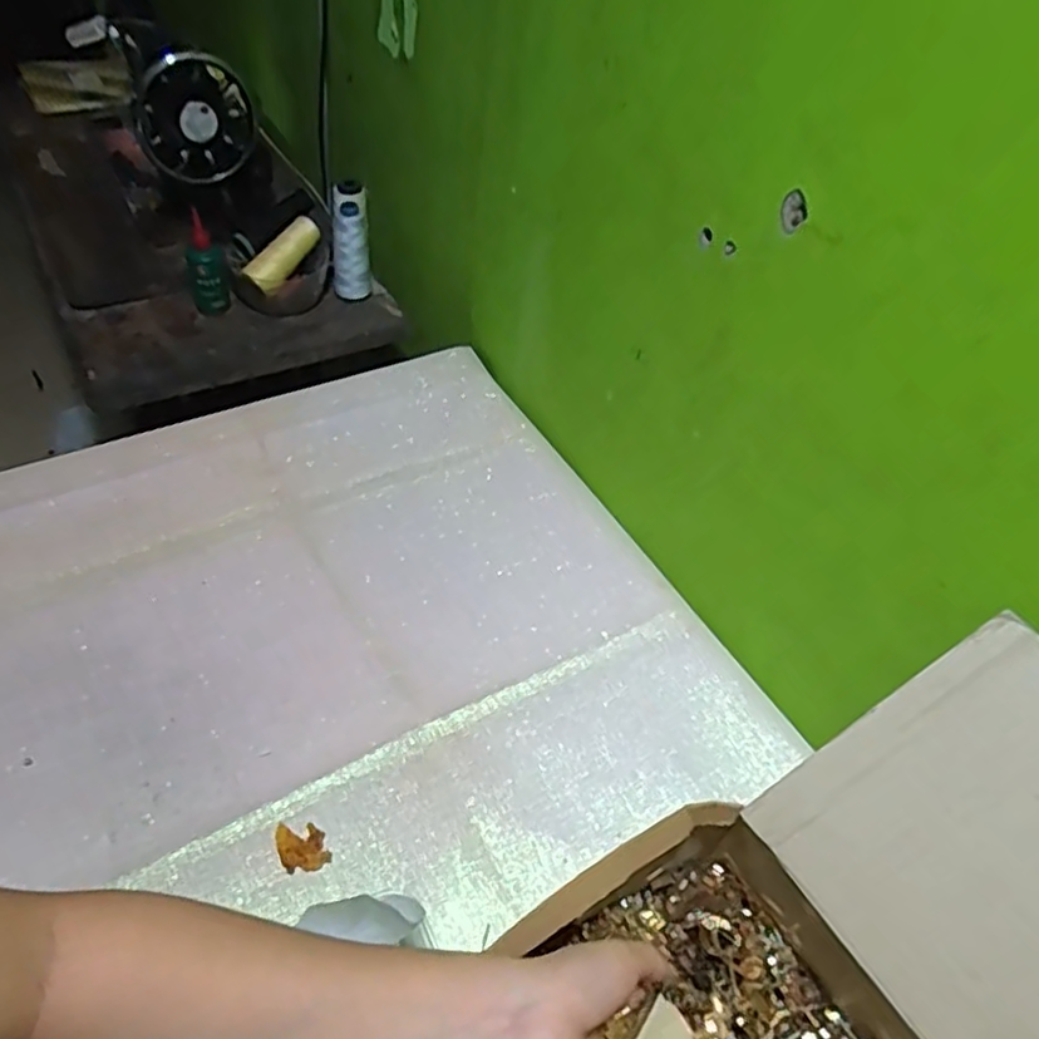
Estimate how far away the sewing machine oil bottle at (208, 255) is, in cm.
88.6
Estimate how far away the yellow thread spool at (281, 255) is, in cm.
91.4
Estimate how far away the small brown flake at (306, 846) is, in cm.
54.3
